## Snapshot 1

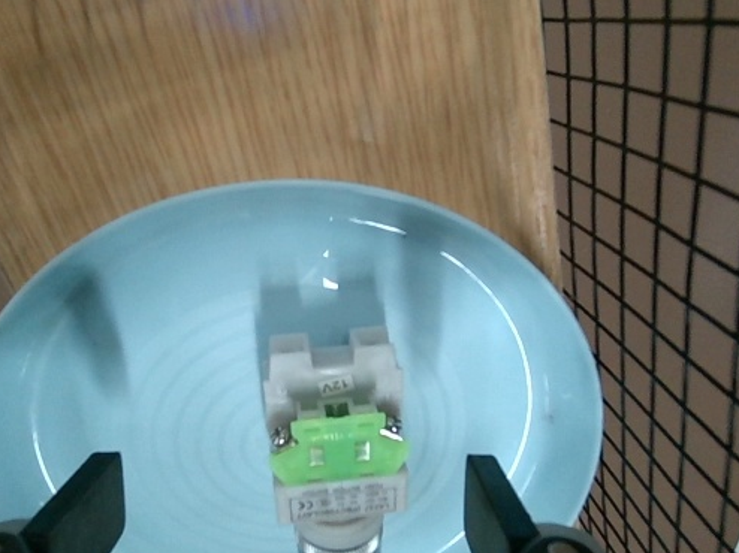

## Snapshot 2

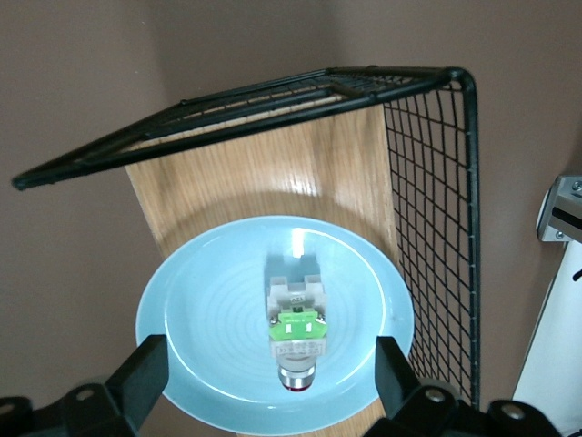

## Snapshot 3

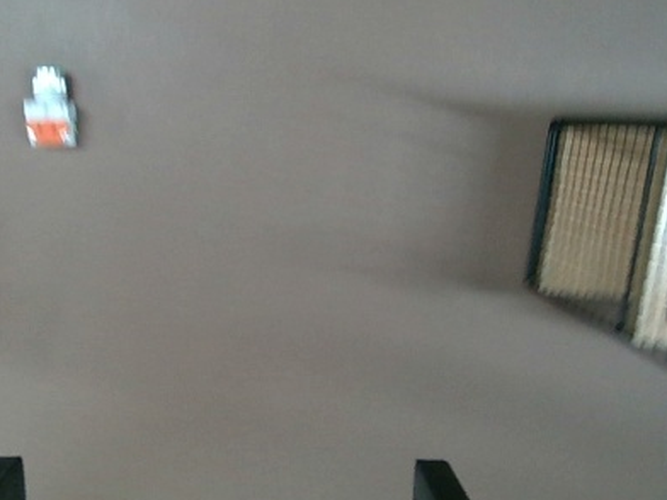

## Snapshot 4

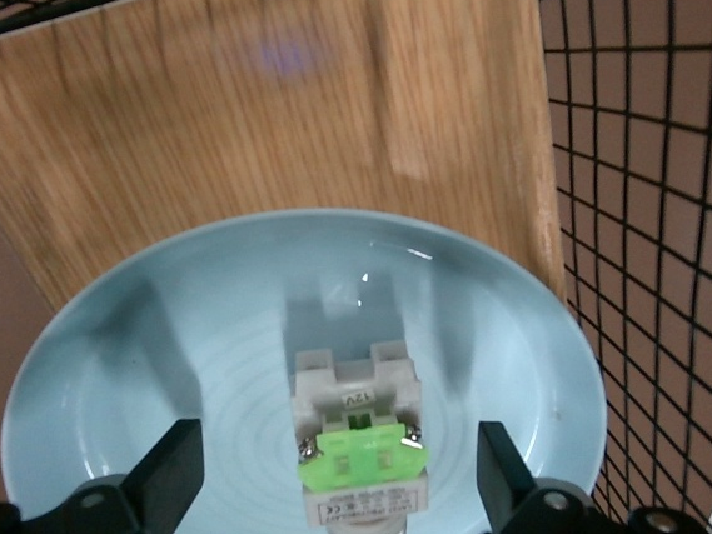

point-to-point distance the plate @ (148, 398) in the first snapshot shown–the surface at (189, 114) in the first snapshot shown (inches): 3.4
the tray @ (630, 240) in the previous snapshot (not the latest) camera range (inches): 19.9
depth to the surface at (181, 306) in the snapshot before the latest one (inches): 23.8
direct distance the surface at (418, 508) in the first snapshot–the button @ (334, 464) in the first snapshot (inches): 2.7
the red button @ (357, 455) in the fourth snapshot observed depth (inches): 5.3
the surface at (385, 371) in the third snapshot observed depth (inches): 25.5
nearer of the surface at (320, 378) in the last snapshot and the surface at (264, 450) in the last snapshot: surface at (320, 378) in the last snapshot
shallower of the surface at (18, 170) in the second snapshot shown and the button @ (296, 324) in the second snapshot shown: button @ (296, 324) in the second snapshot shown
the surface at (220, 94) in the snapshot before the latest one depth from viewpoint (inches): 22.6
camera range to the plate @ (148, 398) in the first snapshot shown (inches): 6.7
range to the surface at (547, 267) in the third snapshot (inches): 24.7
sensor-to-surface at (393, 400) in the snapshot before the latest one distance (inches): 25.7
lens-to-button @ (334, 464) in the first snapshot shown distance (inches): 6.0
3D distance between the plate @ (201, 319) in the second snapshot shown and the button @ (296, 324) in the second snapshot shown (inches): 2.9
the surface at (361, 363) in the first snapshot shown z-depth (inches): 6.1
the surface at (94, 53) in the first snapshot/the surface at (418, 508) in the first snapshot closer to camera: surface at (94, 53) in the first snapshot
